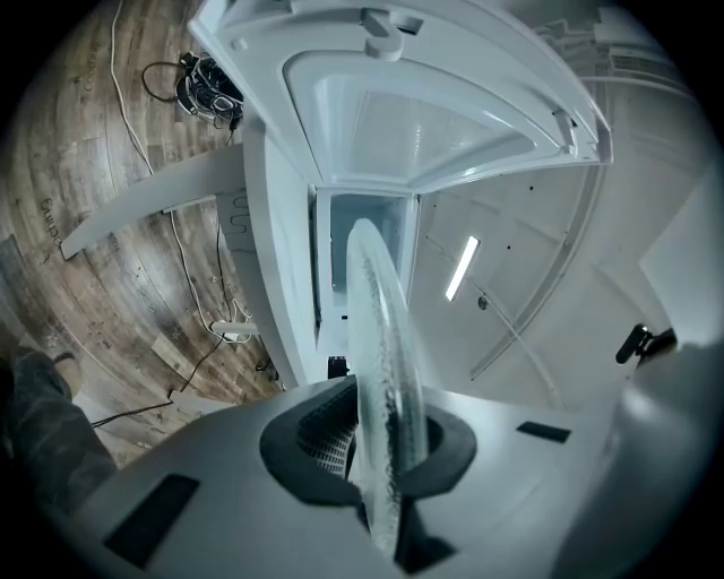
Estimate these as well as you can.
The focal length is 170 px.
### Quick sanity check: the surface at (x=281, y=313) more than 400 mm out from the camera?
nope

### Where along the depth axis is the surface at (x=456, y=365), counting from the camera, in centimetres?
332

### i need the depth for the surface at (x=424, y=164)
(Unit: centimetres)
19

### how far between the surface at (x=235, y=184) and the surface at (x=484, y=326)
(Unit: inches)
151

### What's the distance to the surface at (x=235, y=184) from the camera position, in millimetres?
130

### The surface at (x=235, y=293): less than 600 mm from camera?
nope

